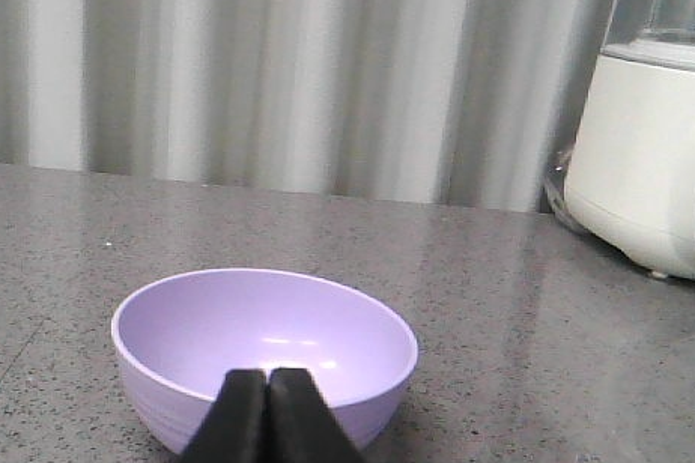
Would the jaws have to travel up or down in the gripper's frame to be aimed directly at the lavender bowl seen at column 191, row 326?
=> down
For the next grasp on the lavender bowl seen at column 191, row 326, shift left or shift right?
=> left
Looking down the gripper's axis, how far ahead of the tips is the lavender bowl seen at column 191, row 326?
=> 0.23 metres
